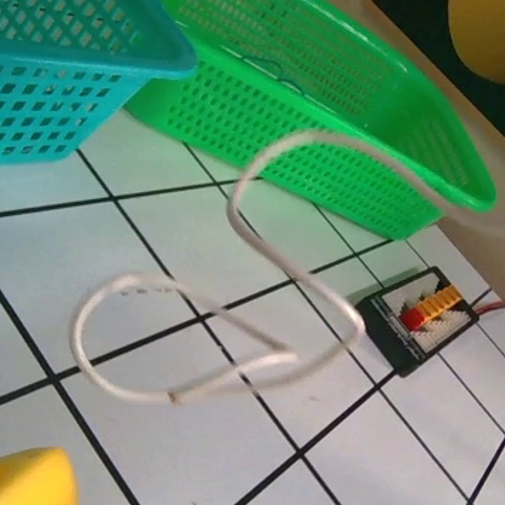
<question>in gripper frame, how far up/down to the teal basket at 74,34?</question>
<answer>up by 2.0 inches</answer>
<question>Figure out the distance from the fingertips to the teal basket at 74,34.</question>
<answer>~13.9 inches</answer>
